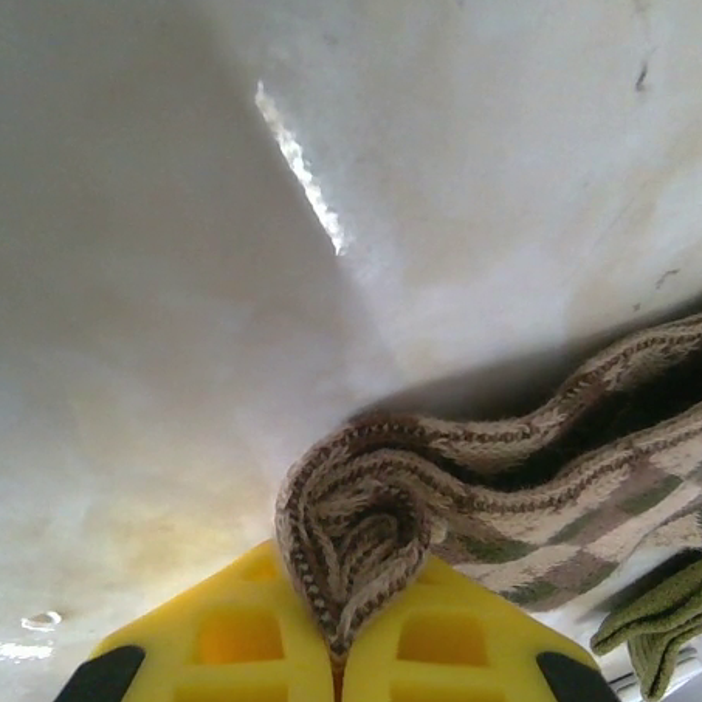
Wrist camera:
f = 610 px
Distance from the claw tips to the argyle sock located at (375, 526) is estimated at 0.6 in.
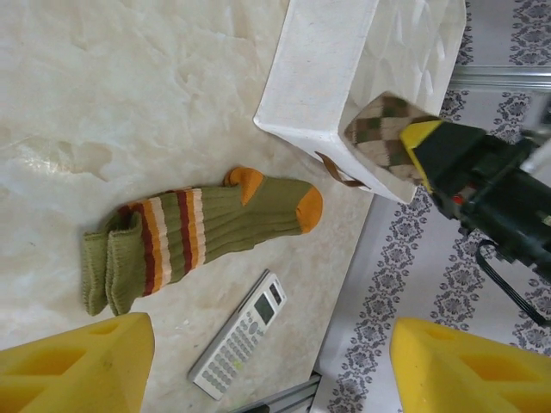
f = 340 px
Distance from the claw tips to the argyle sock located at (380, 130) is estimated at 11.2 in.
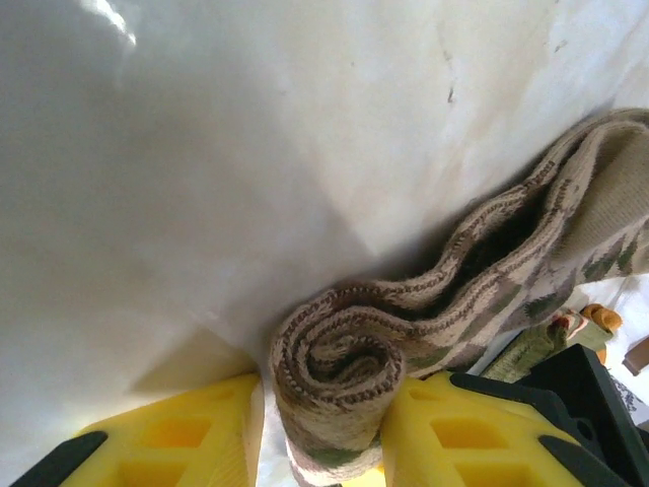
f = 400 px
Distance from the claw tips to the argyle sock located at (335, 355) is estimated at 0.7 in.
